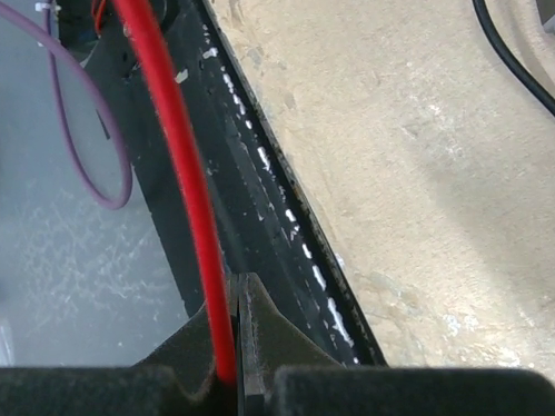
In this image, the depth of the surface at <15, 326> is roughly 54.7 centimeters.
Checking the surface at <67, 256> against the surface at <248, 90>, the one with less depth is the surface at <248, 90>.
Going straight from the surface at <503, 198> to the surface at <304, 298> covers 11.0 centimeters.
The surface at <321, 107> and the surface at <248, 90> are 5.6 centimeters apart.
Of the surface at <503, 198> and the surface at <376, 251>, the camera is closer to the surface at <503, 198>.
